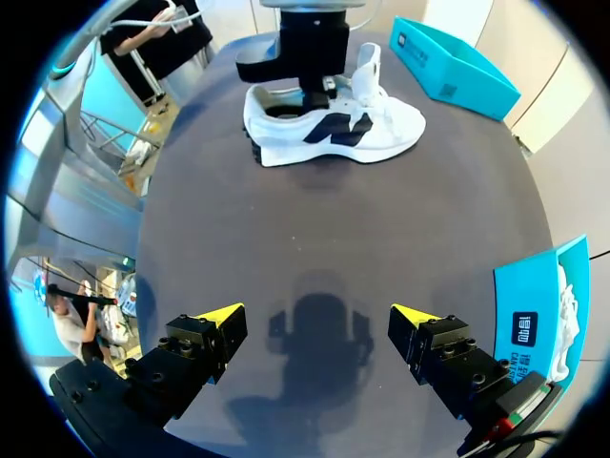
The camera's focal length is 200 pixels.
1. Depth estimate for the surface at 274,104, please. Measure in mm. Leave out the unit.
239
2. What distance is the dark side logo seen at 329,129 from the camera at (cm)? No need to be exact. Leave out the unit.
24
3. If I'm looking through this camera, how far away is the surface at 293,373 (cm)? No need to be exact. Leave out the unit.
22
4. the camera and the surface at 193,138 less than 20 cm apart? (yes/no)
No.
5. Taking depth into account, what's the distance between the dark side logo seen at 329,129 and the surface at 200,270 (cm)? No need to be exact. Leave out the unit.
27
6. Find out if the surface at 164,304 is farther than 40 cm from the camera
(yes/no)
No.
